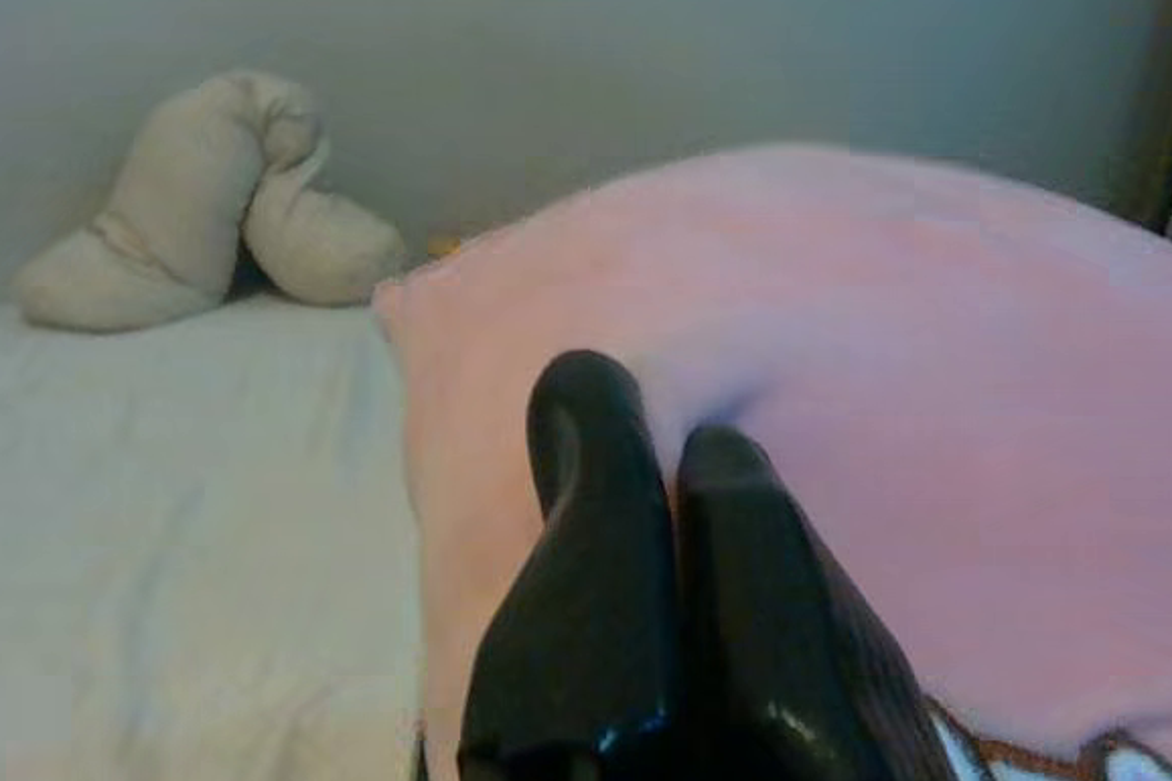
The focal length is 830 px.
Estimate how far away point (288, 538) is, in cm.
61.8
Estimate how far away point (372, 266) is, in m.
1.076
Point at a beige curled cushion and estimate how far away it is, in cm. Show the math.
Pixel: (207, 199)
Edges: (189, 89), (214, 307)
Apparent size = sqrt((214 - 189)^2 + (307 - 89)^2) = 219 px
Actual size ≈ 27.2 cm
Distance from the camera = focal length * actual size / apparent size = 830 * 27.2 / 219 = 103.1 cm
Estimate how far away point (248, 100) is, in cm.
103.3
